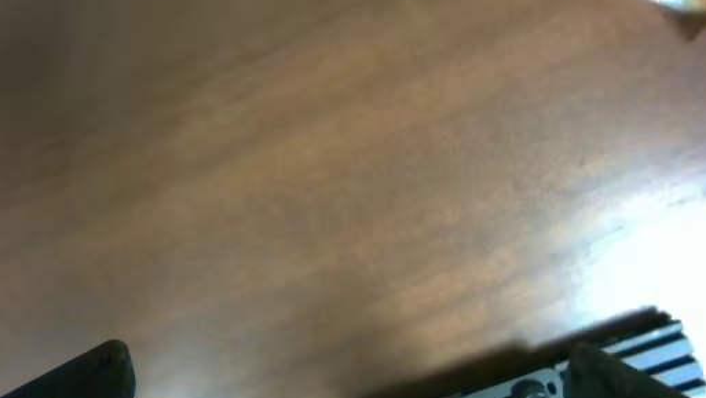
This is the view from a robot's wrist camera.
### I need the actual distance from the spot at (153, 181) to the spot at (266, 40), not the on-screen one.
165mm

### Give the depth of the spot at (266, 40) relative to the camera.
388mm

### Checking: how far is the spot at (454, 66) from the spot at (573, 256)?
183mm

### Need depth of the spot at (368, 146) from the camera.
382mm

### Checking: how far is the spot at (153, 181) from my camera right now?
410mm

